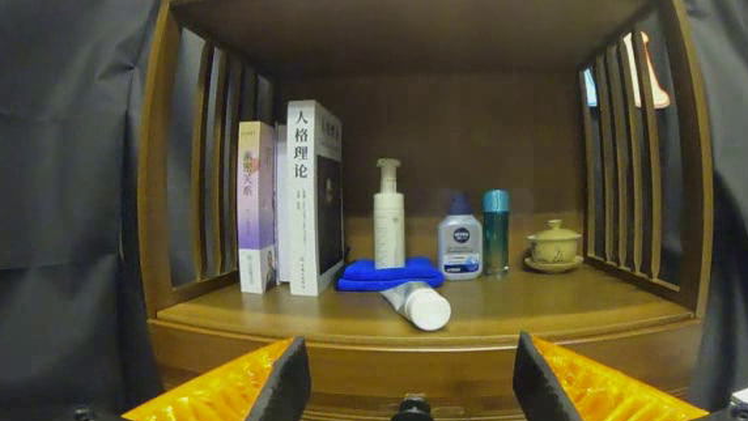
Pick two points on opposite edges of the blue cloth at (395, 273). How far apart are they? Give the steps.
True size ~ 12.8 cm
Opposite edges: (340, 276), (439, 271)
Size in the image = sqrt((439 - 340)**2 + (276 - 271)**2) = 99 px
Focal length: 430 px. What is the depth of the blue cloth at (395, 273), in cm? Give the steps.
Distance from the camera = focal length * true size / size in the image = 430 * 12.8 / 99 = 55.6 cm
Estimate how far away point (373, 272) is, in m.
0.53
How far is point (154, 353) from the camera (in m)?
0.34
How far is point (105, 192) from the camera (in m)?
0.79
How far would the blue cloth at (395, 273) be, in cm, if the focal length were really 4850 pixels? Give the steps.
Distance from the camera = focal length * true size / size in the image = 4850 * 12.8 / 99 = 627.1 cm
